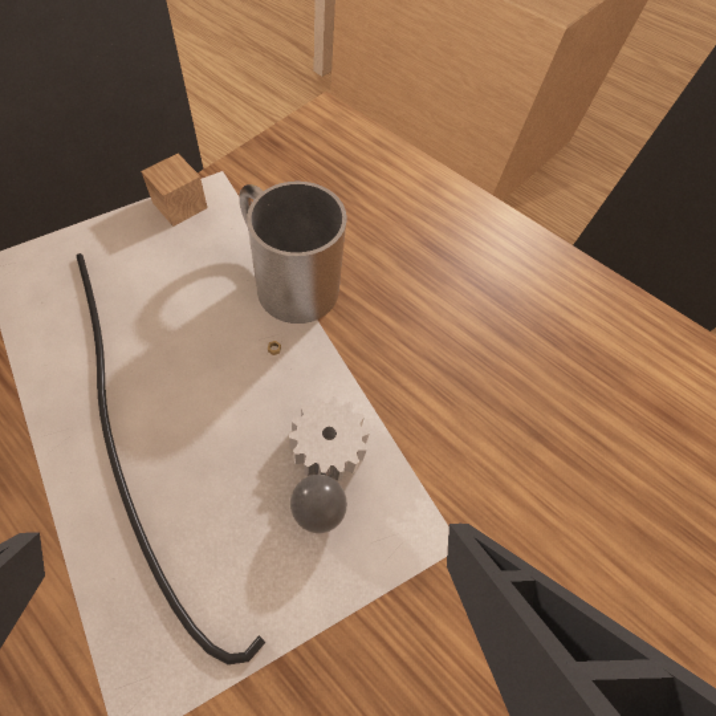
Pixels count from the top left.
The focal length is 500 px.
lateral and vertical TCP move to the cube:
8.4 cm left; 12.0 cm up
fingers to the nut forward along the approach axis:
27.8 cm
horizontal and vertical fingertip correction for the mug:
1.7 cm right; 8.6 cm up
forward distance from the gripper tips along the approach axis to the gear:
21.4 cm
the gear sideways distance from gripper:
3.8 cm right
